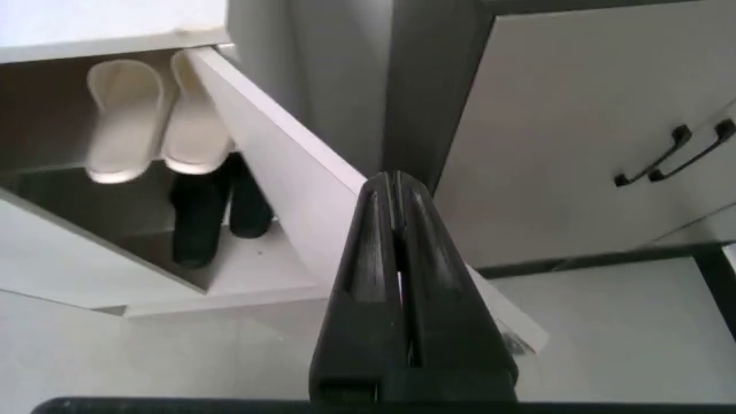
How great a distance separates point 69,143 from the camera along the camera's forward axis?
486 millimetres

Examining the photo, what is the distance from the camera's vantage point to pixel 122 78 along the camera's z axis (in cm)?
47.9

